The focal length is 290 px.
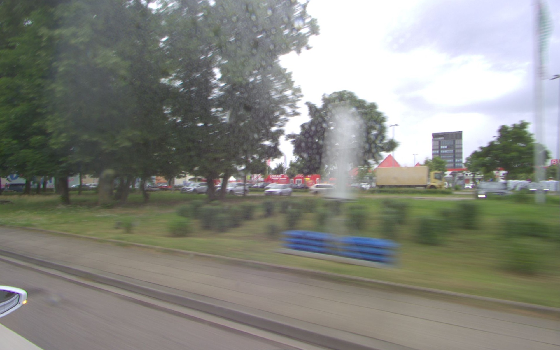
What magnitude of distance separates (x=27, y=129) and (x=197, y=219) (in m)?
15.7

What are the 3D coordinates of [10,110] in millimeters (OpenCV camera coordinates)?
(-15966, -3971, 16936)

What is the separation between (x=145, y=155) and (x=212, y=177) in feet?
14.7

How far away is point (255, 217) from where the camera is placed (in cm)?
1201

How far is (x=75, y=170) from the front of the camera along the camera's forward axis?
17.1 m

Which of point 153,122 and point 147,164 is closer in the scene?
point 147,164

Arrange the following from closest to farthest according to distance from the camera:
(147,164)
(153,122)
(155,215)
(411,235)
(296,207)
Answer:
(411,235)
(296,207)
(155,215)
(147,164)
(153,122)

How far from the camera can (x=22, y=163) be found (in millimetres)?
15875

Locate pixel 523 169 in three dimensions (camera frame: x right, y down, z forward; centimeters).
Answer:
(2544, -108, 3000)

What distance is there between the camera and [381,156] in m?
23.0

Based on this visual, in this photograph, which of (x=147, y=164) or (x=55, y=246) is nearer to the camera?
(x=55, y=246)

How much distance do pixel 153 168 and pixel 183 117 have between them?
3.75m

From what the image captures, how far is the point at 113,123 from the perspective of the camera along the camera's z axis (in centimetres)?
1783

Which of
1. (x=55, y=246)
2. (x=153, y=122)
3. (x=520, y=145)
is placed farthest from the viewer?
(x=520, y=145)

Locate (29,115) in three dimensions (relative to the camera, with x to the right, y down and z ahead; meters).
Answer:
(-15.61, -3.91, 17.83)

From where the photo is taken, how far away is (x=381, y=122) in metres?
20.7

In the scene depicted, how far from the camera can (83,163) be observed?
16.7 meters

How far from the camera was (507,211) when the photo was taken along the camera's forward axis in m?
11.0

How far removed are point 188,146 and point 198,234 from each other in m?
10.6

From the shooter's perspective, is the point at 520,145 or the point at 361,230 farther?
the point at 520,145

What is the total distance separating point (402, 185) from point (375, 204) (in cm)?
2678

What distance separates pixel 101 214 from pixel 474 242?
15202 mm

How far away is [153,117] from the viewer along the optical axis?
73.0 feet
